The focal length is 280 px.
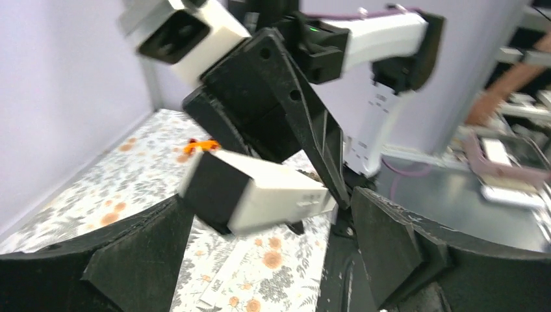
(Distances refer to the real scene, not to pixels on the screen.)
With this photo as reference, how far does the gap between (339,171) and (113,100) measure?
0.918 meters

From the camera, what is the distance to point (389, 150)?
917 millimetres

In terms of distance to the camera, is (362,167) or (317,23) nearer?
(317,23)

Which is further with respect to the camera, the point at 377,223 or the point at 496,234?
the point at 496,234

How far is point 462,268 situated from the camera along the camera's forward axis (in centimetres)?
6.3

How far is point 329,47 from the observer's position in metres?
0.303

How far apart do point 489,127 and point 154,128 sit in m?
1.217

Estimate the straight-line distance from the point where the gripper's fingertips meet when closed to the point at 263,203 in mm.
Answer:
52

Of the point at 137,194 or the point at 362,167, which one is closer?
the point at 362,167

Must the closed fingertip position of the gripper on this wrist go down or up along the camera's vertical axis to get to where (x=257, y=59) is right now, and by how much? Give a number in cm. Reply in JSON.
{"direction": "up", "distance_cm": 8.3}

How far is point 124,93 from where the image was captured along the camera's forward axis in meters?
0.937

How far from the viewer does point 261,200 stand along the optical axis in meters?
0.095

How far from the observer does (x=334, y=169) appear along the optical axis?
18.8cm

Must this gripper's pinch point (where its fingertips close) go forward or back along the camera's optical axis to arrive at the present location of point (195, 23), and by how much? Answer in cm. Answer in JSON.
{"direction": "forward", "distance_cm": 2.5}

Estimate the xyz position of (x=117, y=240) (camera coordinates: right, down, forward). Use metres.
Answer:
(-0.044, 0.023, 0.077)

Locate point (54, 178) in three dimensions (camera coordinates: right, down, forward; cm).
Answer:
(-60.2, 5.3, 74.8)

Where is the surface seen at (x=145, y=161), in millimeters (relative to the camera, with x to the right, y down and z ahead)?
(-398, 8, 846)

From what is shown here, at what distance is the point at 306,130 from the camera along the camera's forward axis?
18.5 centimetres

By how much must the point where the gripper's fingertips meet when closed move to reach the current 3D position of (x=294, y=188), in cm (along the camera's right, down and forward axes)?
(0.9, -0.7, -3.5)

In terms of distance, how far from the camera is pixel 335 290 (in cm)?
56.2

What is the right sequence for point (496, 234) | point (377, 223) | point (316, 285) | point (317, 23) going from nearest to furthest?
point (377, 223), point (317, 23), point (316, 285), point (496, 234)

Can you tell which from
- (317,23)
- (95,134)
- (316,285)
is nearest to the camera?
(317,23)

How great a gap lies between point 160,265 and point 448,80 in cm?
88.4

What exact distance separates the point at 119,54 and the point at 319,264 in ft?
2.825

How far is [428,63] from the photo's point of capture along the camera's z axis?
1.486 ft

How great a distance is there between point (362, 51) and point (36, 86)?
74.8cm

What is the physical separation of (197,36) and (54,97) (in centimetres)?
73.7
